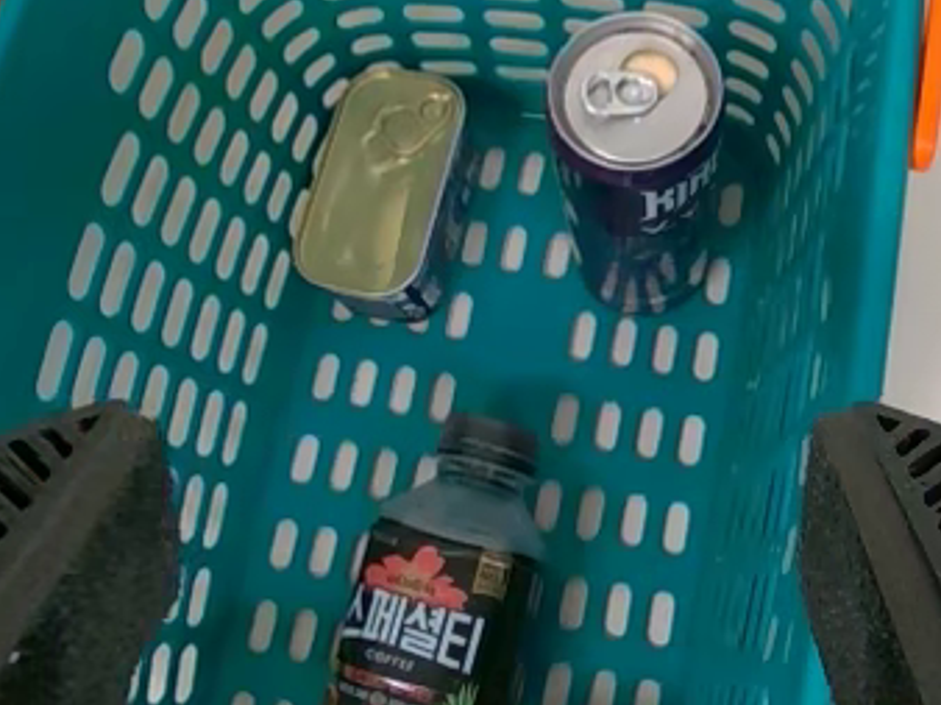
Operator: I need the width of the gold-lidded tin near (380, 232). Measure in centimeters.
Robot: About 6.2 cm across.
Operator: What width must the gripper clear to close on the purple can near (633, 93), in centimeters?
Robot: 4.9 cm wide.
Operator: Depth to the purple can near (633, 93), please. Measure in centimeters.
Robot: 34.1 cm.
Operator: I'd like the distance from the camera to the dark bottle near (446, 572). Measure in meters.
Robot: 0.389 m or so.
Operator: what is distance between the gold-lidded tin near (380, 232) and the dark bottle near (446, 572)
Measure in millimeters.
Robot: The distance is about 145 mm.
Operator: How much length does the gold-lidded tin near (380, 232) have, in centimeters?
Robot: Roughly 10.6 cm.
